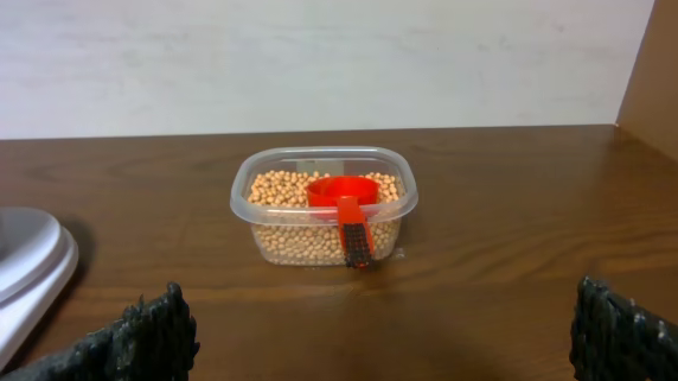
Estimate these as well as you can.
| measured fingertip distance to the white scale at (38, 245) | 35.4 cm |
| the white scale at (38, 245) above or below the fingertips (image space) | above |
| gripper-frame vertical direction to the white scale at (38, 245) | down |
